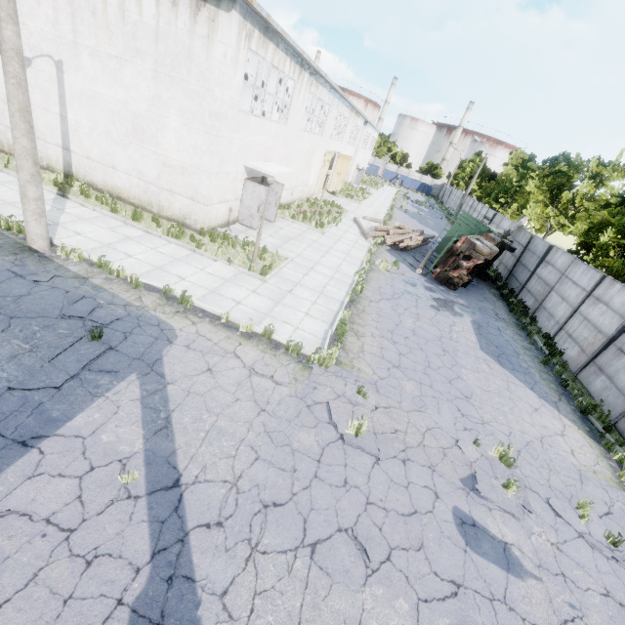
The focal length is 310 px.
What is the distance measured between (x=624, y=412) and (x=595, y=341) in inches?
133

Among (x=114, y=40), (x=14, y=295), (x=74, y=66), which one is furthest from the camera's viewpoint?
(x=74, y=66)

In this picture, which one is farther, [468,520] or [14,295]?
[14,295]

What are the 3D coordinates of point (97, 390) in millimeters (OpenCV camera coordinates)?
(-4051, 1461, 5879)

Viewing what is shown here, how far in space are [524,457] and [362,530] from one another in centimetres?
526

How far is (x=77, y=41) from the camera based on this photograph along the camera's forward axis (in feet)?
38.2

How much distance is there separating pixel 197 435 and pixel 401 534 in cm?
394

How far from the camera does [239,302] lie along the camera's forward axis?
995 cm

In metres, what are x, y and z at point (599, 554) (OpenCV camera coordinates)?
(5.64, 4.76, 6.15)

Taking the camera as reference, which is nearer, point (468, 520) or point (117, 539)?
point (117, 539)

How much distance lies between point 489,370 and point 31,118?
1510 cm

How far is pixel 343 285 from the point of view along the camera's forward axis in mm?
13578

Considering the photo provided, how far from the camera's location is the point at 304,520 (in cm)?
504

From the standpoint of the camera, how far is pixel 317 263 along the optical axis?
14.9 meters

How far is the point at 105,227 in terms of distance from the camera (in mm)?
11531

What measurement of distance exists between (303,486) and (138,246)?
9.77 meters

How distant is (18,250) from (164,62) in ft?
26.6

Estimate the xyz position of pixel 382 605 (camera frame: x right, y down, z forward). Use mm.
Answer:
(983, 4130, 4398)

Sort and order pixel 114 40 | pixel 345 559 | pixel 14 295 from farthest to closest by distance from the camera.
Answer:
1. pixel 114 40
2. pixel 14 295
3. pixel 345 559

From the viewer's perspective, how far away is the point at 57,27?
11633 mm

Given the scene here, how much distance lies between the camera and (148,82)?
11555 mm

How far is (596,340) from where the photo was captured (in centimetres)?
1258

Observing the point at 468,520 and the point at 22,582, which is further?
the point at 468,520
